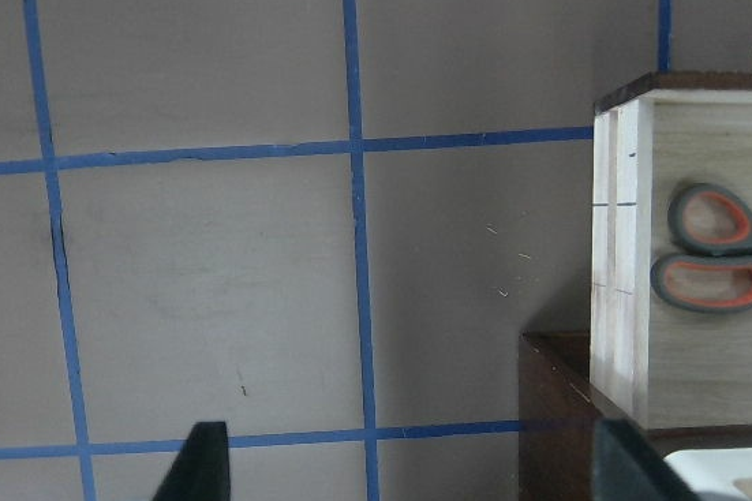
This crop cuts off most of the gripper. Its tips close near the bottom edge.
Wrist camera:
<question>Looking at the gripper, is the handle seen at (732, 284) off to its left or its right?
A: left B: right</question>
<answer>B</answer>
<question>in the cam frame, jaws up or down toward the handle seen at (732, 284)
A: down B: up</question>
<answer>B</answer>
